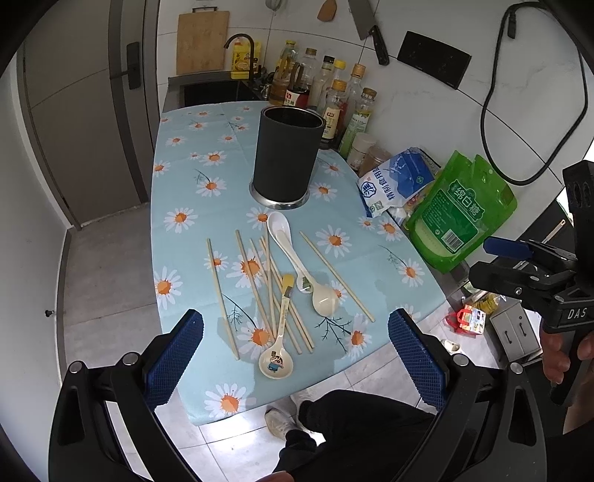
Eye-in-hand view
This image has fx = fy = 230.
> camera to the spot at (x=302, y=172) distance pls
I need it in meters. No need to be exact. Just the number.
0.38
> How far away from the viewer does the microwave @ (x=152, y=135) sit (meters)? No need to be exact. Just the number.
No microwave in this image
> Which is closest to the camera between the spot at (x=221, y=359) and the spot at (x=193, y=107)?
spot at (x=221, y=359)
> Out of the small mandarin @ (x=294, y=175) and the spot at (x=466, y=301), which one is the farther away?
Not found
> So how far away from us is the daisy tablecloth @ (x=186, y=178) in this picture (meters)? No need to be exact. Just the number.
0.43
